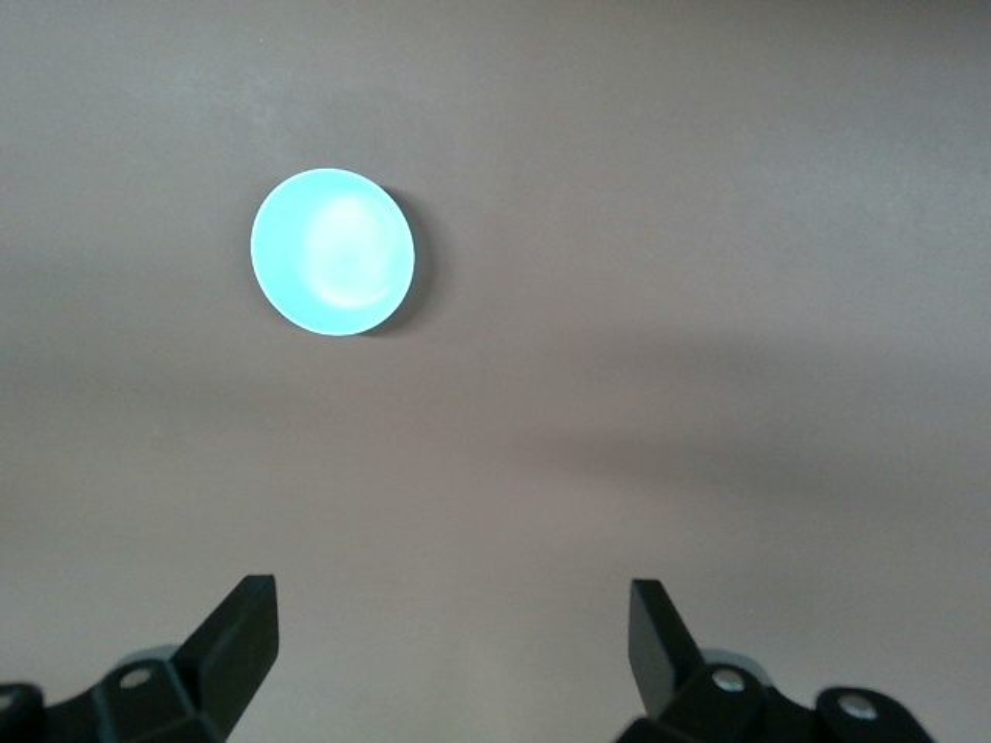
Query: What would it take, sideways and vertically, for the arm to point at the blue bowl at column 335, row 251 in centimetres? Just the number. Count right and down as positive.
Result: -11.5, -11.9
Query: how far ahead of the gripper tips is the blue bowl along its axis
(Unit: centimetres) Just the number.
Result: 32.3
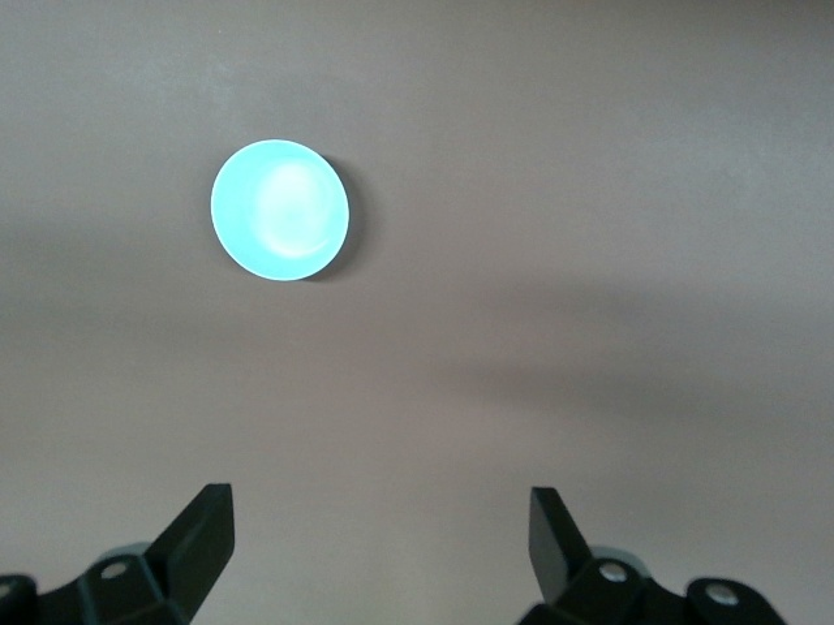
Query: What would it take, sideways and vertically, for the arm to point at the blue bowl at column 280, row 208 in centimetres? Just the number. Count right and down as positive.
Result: -11.6, -12.2
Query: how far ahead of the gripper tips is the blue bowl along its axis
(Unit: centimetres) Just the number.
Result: 32.2
